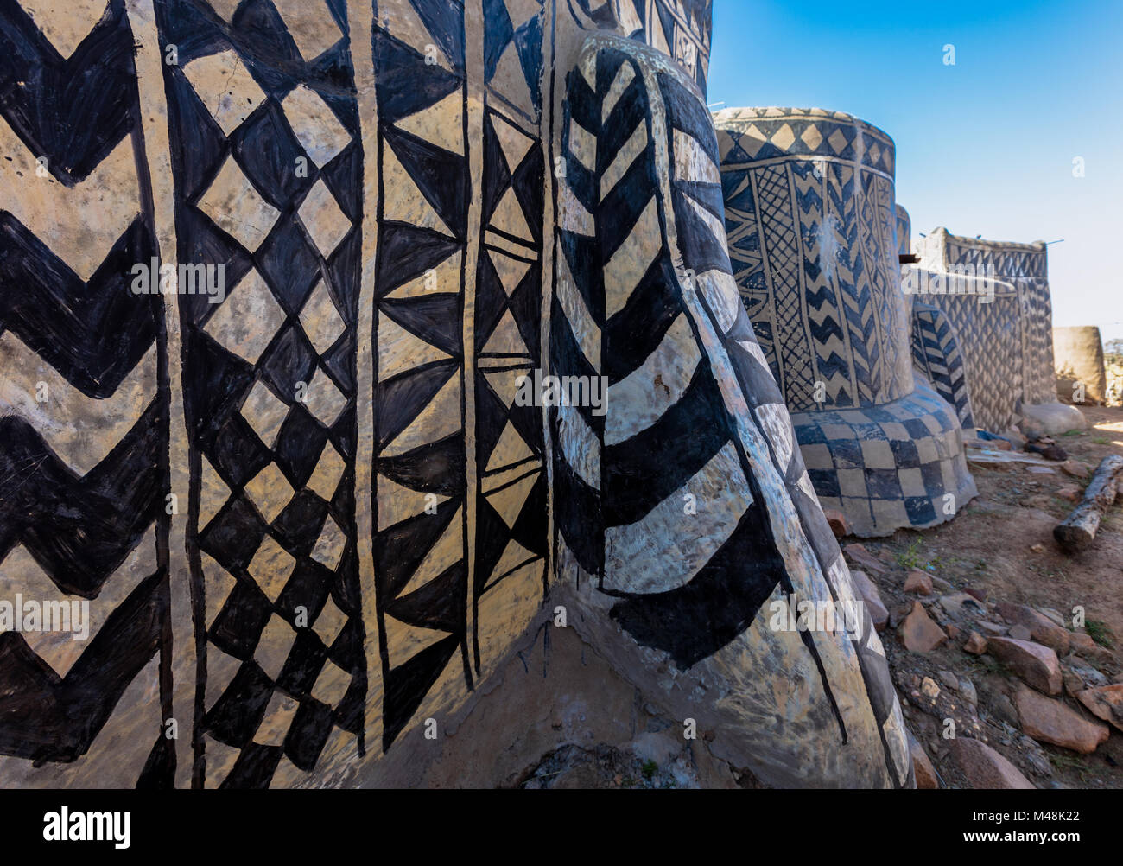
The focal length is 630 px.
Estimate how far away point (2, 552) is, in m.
0.99
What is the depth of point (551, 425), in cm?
173.8
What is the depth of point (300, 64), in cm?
119.1
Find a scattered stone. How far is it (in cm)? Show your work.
Position in the image: (1058, 723)
Edge pixels: (1014, 702), (1100, 742)
Size in the image = √((1100 − 1014)² + (742 − 702)²) = 95 px
Physical size ≈ 28.0 cm
Distance from the camera = focal length × physical size ÷ size in the image = 630 × 28.0 ÷ 95 = 185.7 cm
